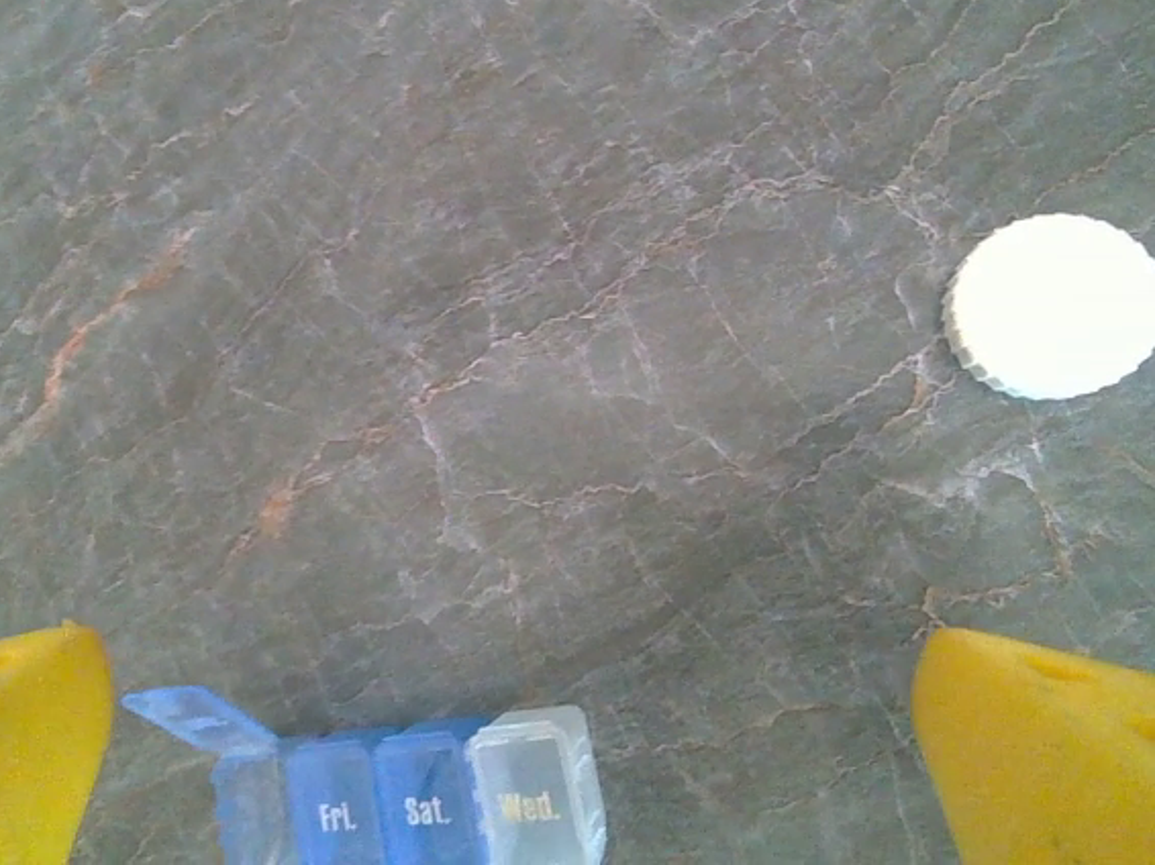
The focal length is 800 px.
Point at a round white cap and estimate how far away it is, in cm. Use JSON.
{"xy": [1051, 309], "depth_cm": 17.6}
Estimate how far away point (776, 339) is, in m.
0.211
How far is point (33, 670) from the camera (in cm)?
7.9
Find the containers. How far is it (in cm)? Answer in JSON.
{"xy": [400, 794], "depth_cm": 21.3}
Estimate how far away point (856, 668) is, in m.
0.197
